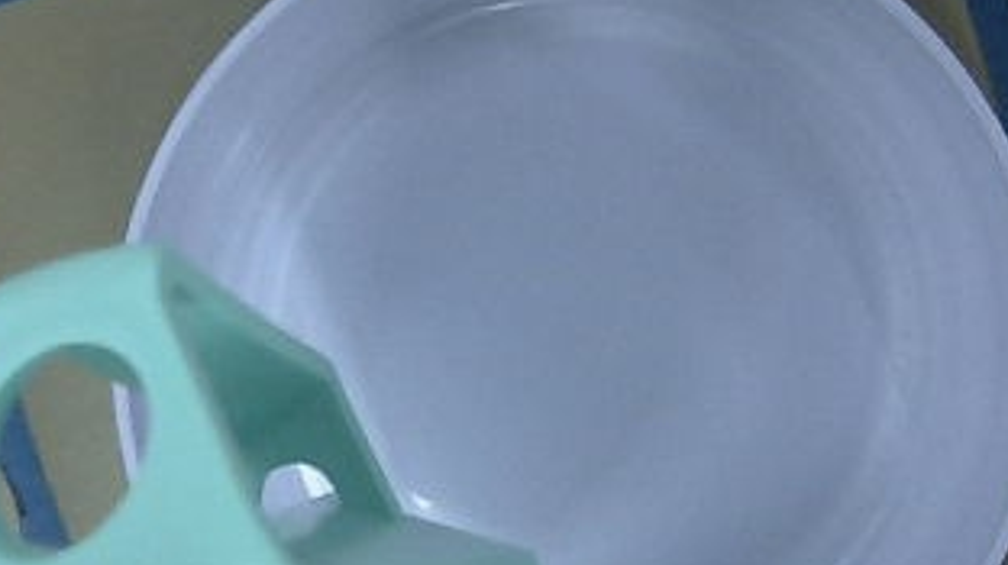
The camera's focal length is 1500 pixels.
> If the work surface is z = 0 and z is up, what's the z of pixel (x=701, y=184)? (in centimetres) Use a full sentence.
Relative to the work surface, the height of pixel (x=701, y=184) is 0.0 cm.
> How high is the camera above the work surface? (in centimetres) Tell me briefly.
The camera is 34.2 cm above the work surface.
